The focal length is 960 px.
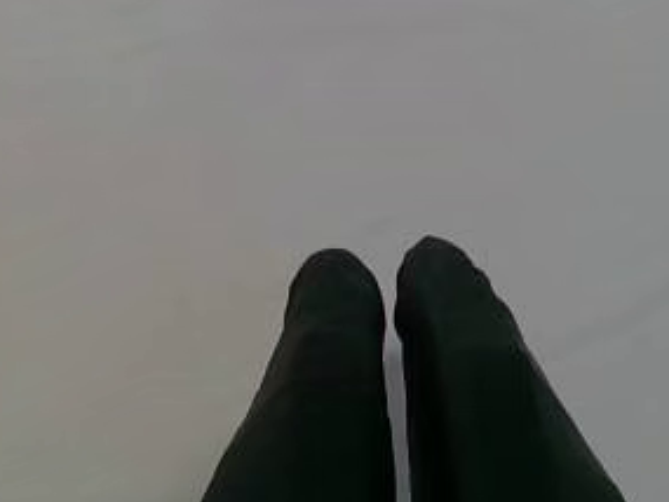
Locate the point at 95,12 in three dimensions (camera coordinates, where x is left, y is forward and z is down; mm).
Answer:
(49, 190, -49)

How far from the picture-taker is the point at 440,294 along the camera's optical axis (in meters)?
0.087

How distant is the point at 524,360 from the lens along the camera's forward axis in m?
0.078

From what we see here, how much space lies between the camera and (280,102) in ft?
0.594

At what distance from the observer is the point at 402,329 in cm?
9.1

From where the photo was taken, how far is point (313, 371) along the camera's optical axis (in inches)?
3.09

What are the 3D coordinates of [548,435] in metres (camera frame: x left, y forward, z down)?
(-0.015, 0.071, 0.013)

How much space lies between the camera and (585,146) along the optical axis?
0.177 metres

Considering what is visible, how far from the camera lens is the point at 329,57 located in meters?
0.186

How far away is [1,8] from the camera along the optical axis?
19.0 cm

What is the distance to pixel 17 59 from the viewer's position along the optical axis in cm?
18.4
